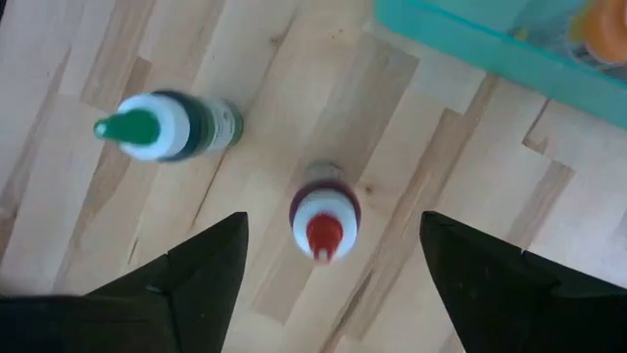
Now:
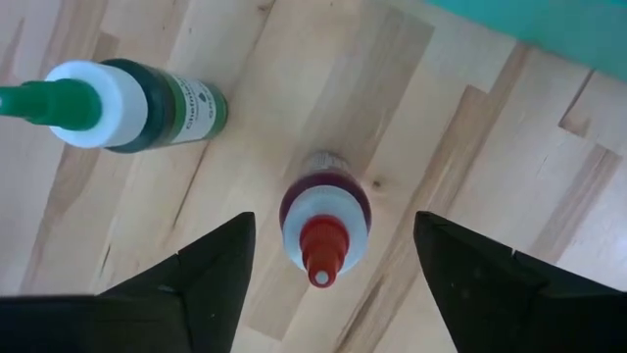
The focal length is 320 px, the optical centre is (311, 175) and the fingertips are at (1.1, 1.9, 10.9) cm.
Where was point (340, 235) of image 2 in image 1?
[337, 230]
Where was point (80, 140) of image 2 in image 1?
[143, 154]
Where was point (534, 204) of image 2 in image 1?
[502, 209]
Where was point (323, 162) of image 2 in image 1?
[324, 170]
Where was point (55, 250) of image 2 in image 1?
[89, 242]
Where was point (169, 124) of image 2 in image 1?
[203, 140]
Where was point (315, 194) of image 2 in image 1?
[318, 197]
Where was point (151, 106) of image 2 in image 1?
[192, 127]
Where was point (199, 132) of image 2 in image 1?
[221, 145]
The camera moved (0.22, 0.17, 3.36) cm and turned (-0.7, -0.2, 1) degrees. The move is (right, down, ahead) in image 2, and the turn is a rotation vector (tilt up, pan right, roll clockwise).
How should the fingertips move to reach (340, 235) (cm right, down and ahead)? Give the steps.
Same point in image 1: (337, 230)
Lens distortion: small, but the shift is too small to rely on once the turn is undone
Depth: about 9.2 cm
Right of the camera = (x - centre x) * depth / focal length = (340 - 311) * 9.2 / 320 = 0.8 cm
Down from the camera = (y - centre y) * depth / focal length = (235 - 175) * 9.2 / 320 = 1.7 cm
Offset = (right, down, depth) - fingertips = (0.8, 1.7, 9.2) - (1.1, 1.9, 10.9) = (-0.3, -0.2, -1.7) cm
If I closed now, would that point be between the fingertips? yes
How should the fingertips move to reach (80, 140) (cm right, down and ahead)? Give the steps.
Same point in image 1: (143, 154)
Lens distortion: small
Corrected for the turn = (143, 154) rotated by (0.7, 0.2, -1) degrees = (144, 153)
Parallax in x = 144 - 80 = 64 px
Pixels from centre = 144 - 311 = -167 px
Depth = (focal length * move right - pixels from centre * move ahead) / parallax = (320 * 0.22 - (-167) * 3.36) / 64 = (70.4 - (-561.12)) / 64 = 631.52 / 64 = 9.9 cm
Right of the camera = (x - centre x) * depth / focal length = (80 - 311) * 9.9 / 320 = -7.1 cm
Down from the camera = (y - centre y) * depth / focal length = (140 - 175) * 9.9 / 320 = -1.1 cm
Offset = (right, down, depth) - fingertips = (-7.1, -1.1, 9.9) - (1.1, 1.9, 10.9) = (-8.2, -3.0, -1.0) cm
If I closed now, would that point be between the fingertips? no
